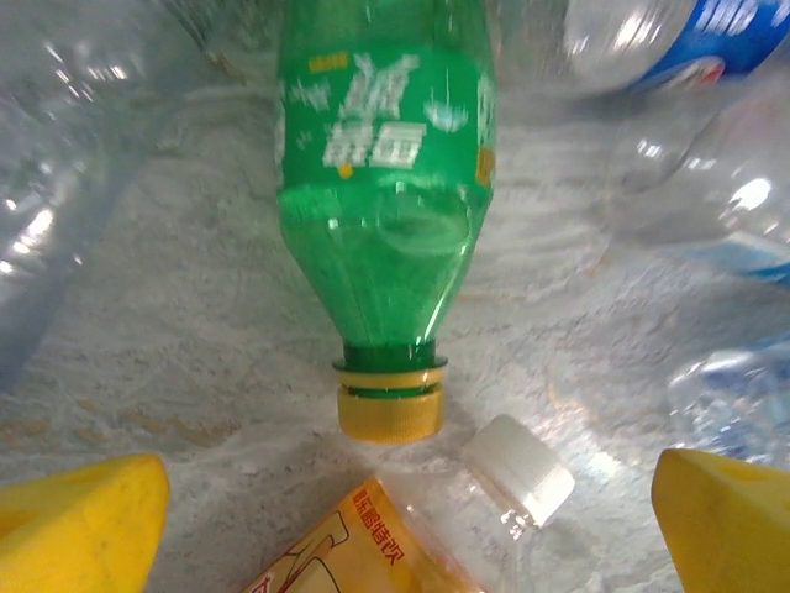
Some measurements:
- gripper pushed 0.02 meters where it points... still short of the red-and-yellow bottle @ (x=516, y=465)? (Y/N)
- Y
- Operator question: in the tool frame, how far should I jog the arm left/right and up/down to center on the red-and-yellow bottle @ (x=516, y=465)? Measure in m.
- right 0.031 meters and down 0.031 meters
